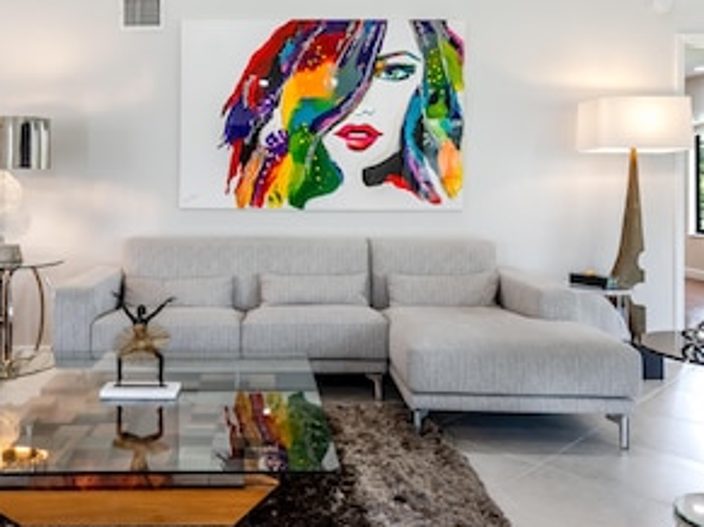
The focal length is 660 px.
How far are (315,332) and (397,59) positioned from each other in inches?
72.9

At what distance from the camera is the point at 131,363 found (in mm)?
2697

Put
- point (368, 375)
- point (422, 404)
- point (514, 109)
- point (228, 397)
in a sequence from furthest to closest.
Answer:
point (514, 109), point (368, 375), point (422, 404), point (228, 397)

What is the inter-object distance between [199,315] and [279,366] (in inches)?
28.4

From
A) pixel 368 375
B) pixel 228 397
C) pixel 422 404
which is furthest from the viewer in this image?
pixel 368 375

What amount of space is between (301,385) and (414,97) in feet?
7.36

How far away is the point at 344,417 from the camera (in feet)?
10.4

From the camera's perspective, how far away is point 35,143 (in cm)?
346

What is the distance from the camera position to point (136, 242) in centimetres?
382

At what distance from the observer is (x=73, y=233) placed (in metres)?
4.05

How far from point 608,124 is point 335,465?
8.98ft

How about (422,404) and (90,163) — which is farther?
(90,163)

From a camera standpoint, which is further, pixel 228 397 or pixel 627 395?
pixel 627 395

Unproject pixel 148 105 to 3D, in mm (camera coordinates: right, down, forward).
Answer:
(-1318, -1023, 3994)

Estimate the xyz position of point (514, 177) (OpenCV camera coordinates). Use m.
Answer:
(1.00, -0.57, 4.32)

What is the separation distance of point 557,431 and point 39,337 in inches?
119

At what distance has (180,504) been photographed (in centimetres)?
191

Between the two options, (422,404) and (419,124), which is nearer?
(422,404)

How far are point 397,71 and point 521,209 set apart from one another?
1.18m

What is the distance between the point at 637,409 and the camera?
3570 millimetres

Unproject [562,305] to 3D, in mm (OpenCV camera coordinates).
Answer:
(1005, 181, 3458)

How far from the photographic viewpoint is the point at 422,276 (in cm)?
395

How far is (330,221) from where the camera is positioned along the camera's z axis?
13.8 ft
